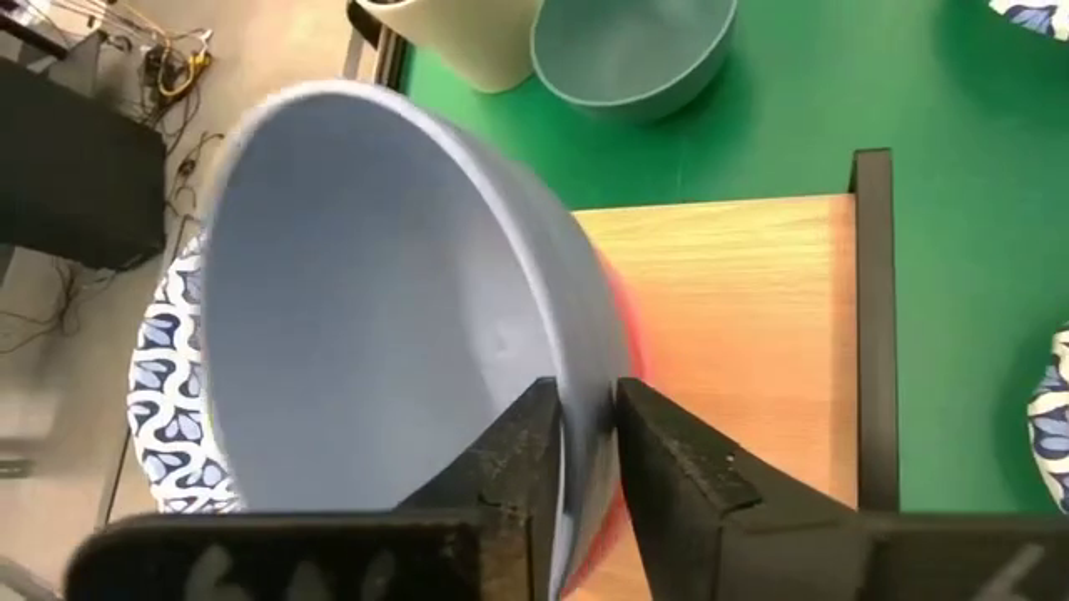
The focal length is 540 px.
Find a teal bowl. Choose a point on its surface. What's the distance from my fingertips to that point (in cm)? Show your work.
Where the fingertips would meet: pixel (589, 400), depth: about 11.0 cm
Teal bowl: pixel (628, 55), depth: about 43.9 cm
Forward = object depth - fingertip depth = 43.9 - 11.0 = 32.9 cm
Right of the fingertips: about 6.3 cm
Down from the fingertips: about -22.3 cm
Distance = sqrt(forward^2 + right^2 + down^2) = sqrt(32.9^2 + 6.3^2 + (-22.3)^2) = 40.2 cm
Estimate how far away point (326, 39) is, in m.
2.08
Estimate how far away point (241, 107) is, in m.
2.22
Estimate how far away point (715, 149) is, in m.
0.40
